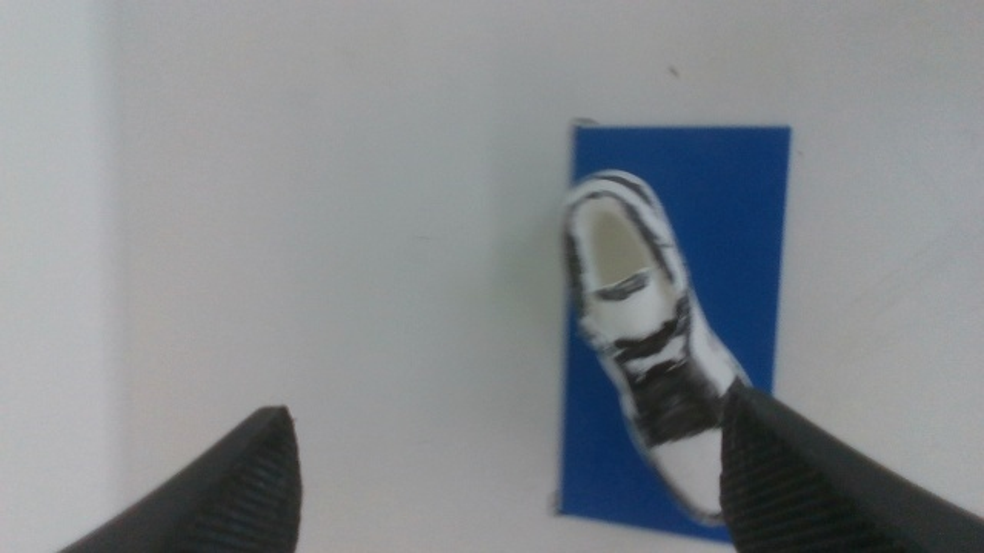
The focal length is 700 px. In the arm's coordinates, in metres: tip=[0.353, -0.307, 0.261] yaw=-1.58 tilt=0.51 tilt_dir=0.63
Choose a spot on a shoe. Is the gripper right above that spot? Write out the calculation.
Shoe: at (646, 329)
Spot straight below the gripper: (641, 361)
Error right in the image ~ 0.003 m
Error up in the image ~ 0.014 m
Image right, in the arm's axes = (cos(yaw), sin(yaw)) = (cos(-1.58), sin(-1.58)) = (-0.009, -1.000)
Image up, in the arm's axes = (-sin(yaw), cos(yaw)) = (1.000, -0.009)
Move = error right * image right + error up * image up = 0.003 * (-0.009, -1.000) + 0.014 * (1.000, -0.009) = (0.014, -0.003) m
New position = tip + move = (0.353, -0.307) + (0.014, -0.003) = (0.367, -0.310) m
Distance to move = sqrt(0.014**2 + (-0.003)**2) = 0.014 m
Lined up (within 0.02 m)? 0.014 < 0.02, so yes
